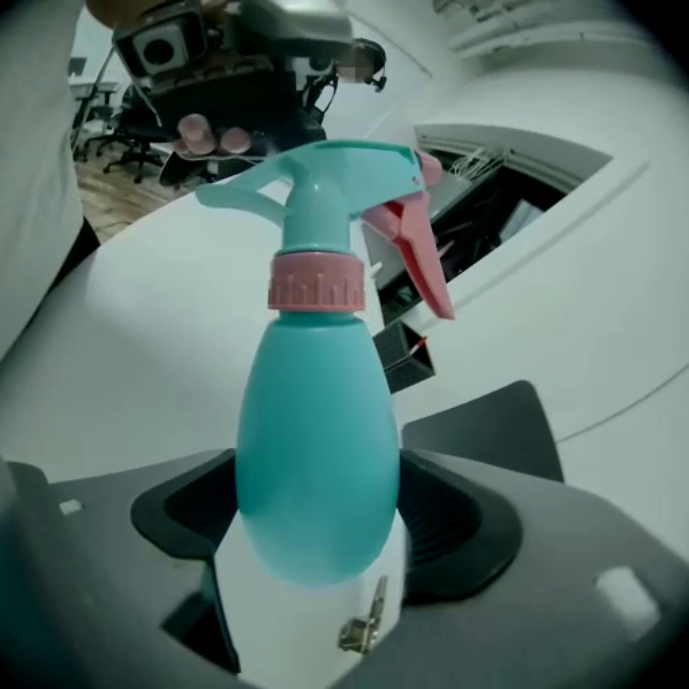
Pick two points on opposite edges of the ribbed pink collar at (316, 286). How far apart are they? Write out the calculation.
Actual span ≈ 2.2 cm
Opposite edges: (316, 250), (316, 311)
Span in the image = 311 - 250 = 61 px
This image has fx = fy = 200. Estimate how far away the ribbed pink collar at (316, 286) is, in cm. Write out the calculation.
Depth = focal length * actual span / span in the image = 200 * 2.2 / 61 = 7.2 cm
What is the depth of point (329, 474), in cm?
6.6
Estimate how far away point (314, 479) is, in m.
0.066
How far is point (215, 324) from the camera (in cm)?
26.6
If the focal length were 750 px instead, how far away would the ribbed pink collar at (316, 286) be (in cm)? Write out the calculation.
Depth = focal length * actual span / span in the image = 750 * 2.2 / 61 = 27.0 cm
